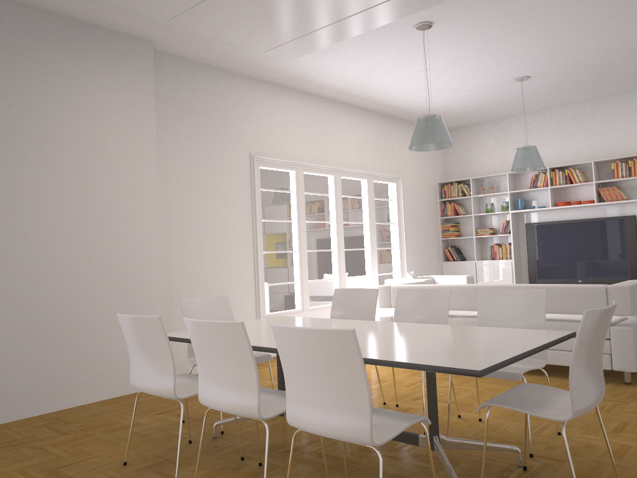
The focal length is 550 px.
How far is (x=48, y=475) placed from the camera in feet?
10.7

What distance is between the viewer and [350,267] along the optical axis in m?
8.20

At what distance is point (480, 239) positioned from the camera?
985 cm

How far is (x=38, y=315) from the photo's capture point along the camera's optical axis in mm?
4660

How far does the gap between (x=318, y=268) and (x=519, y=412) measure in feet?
13.1

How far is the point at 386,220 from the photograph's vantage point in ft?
29.5

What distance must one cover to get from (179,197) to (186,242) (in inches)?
19.4

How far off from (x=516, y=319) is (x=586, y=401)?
1342 millimetres

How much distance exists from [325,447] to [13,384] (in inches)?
106

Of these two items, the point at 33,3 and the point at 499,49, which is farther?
the point at 499,49

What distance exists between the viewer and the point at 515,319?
147 inches

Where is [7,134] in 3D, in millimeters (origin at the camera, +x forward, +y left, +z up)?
(4579, 2580, 774)

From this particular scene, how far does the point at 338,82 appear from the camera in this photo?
7.29 m

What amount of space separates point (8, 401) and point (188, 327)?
2.57 m

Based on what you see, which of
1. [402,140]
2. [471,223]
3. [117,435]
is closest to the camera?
[117,435]

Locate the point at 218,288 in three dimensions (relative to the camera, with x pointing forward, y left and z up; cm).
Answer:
(630, 115, -70)

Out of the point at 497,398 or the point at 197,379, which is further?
the point at 197,379

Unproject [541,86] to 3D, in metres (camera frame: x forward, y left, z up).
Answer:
(7.92, -3.20, 2.02)

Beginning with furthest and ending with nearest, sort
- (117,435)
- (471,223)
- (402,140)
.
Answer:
1. (471,223)
2. (402,140)
3. (117,435)

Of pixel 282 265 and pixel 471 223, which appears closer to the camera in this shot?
pixel 282 265

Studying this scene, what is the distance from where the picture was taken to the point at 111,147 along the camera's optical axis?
525cm

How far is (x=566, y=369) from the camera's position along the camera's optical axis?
5408 millimetres

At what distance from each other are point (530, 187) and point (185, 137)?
5.80 m
